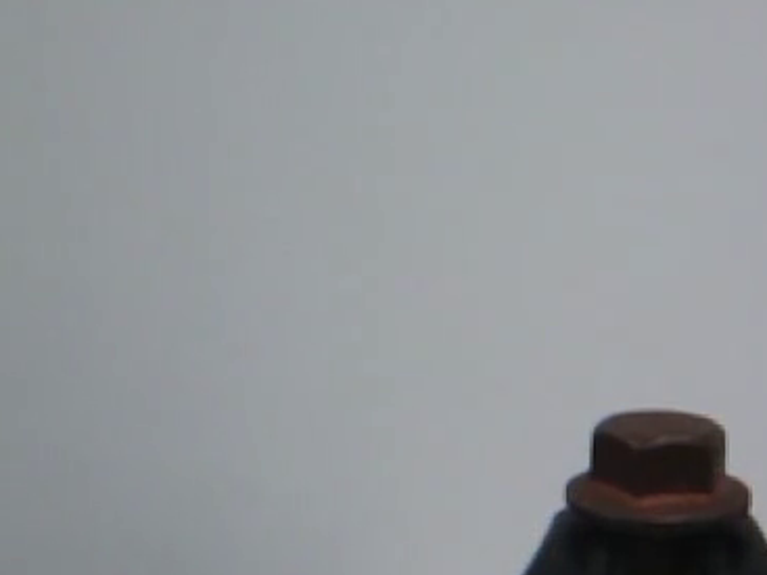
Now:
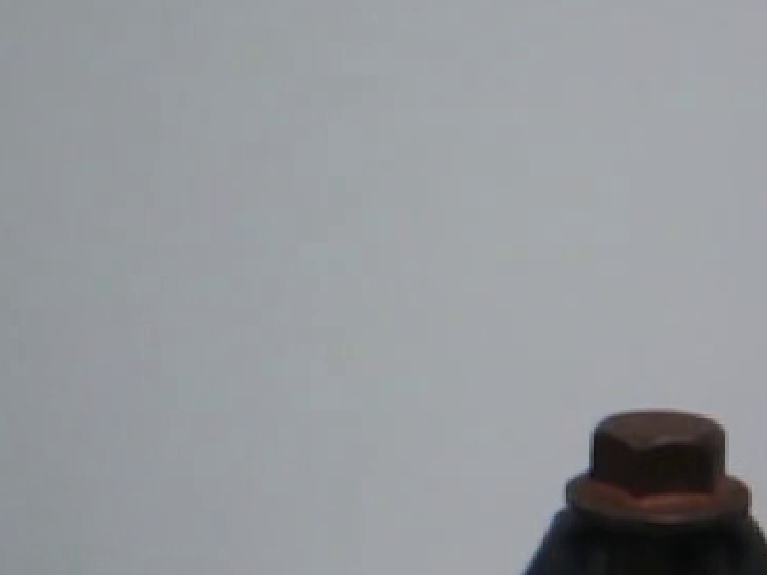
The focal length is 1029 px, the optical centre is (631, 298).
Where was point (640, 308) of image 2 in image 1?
[765, 231]
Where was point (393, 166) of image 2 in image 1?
[520, 84]
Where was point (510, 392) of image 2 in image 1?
[632, 312]
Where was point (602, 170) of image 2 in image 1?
[731, 89]
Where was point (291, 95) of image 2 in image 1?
[421, 12]
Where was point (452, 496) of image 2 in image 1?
[572, 413]
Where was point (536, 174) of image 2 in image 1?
[662, 93]
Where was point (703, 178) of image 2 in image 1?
out of view
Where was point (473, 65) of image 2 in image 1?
out of view
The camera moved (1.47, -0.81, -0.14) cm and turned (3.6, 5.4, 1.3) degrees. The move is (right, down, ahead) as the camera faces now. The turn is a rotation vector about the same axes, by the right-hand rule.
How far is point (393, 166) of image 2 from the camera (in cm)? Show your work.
Match in image 1: (520, 84)
Lens distortion: small
With the camera's turn undone = (520, 84) rotated by (-3.6, -5.4, -1.3) degrees = (418, 152)
Disparity in x = 418 - 393 = 25 px
Pixels from centre = 418 - 631 = -213 px
Depth = (focal length * move right - pixels from centre * move ahead) / disparity = (1029 * 1.47 - (-213) * (-0.14)) / 25 = (1512.63 - 29.82) / 25 = 1482.81 / 25 = 59.3 cm
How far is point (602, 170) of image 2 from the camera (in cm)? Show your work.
Match in image 1: (731, 89)
Lens distortion: small
With the camera's turn undone = (731, 89) rotated by (-3.6, -5.4, -1.3) degrees = (629, 155)
Disparity in x = 629 - 602 = 27 px
Pixels from centre = 629 - 631 = -2 px
Depth = (focal length * move right - pixels from centre * move ahead) / disparity = (1029 * 1.47 - (-2) * (-0.14)) / 27 = (1512.63 - 0.28) / 27 = 1512.35 / 27 = 56.0 cm
